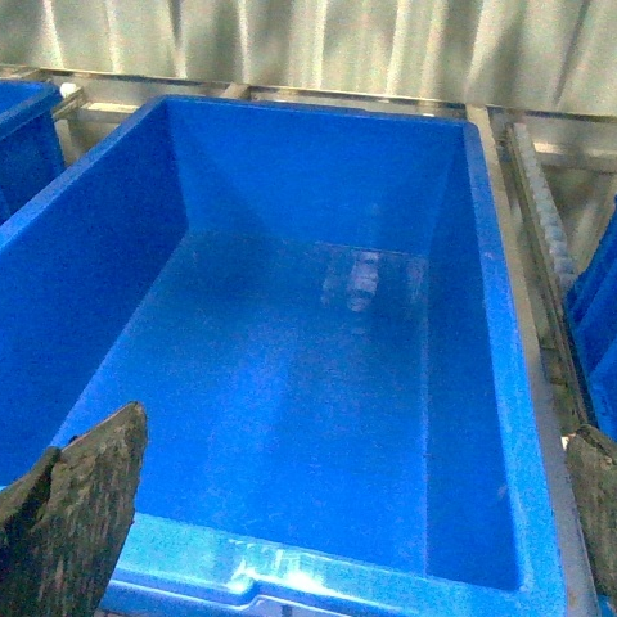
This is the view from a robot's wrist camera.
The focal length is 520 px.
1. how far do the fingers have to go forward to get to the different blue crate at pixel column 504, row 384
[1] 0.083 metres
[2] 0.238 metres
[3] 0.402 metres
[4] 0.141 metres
4
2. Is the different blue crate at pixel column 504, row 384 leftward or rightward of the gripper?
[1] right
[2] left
1
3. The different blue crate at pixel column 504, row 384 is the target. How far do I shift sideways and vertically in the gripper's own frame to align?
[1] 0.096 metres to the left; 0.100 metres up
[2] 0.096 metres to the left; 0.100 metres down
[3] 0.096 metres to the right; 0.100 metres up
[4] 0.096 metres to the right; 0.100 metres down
4
